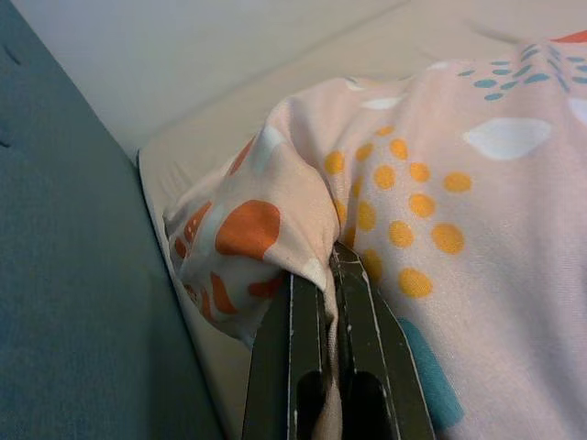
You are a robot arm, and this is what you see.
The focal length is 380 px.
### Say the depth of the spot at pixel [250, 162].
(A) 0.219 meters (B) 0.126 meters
B

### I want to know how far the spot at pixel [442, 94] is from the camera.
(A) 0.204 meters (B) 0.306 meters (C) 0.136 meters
C

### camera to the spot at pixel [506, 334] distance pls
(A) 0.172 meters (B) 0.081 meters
B

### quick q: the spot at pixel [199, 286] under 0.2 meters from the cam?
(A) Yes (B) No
A

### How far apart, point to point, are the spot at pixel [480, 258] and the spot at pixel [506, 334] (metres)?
0.018 meters

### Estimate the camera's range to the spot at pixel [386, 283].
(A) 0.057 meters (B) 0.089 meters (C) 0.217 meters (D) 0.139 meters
B

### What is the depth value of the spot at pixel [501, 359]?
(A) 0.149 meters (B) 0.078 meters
B

